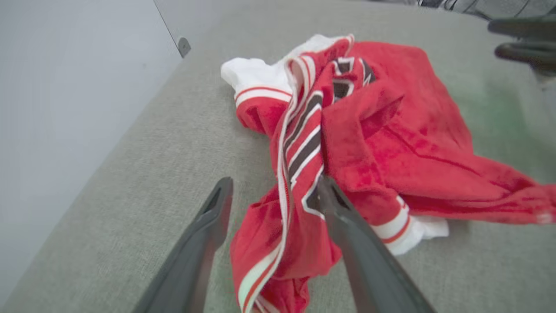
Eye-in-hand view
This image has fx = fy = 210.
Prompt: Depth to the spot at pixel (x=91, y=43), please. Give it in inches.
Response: Maybe 11.4in.

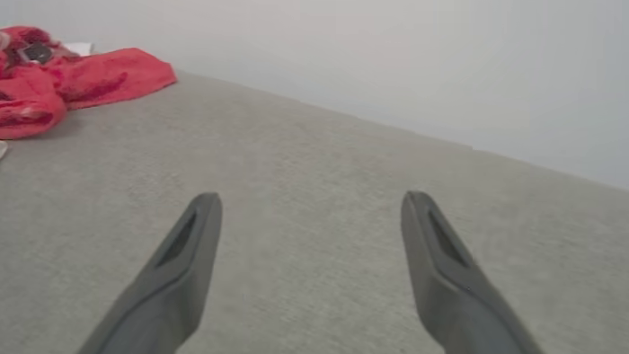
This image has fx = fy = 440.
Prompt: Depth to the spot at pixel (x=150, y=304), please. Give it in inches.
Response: Maybe 3.0in.

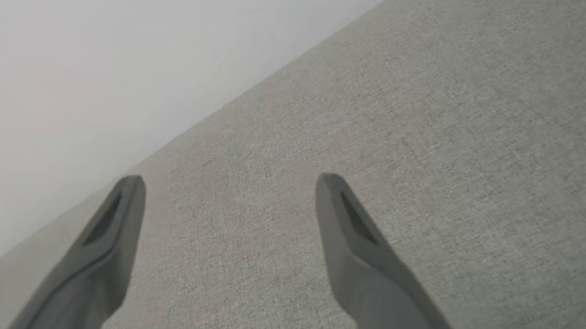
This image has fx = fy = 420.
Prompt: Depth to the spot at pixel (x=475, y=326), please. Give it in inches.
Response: Maybe 7.4in.

